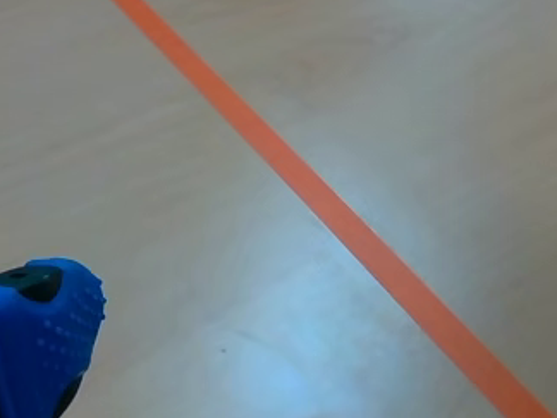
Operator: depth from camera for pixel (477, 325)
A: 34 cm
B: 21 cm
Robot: A
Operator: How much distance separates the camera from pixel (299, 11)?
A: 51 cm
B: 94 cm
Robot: A
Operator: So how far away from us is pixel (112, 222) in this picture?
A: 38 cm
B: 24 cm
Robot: A
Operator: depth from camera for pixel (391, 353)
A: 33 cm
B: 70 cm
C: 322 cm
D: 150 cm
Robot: A
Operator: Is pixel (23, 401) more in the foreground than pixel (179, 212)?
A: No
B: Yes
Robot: B
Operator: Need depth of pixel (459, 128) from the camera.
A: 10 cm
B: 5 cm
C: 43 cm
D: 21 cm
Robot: C
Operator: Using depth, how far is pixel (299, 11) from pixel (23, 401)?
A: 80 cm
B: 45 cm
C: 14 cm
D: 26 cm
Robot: B
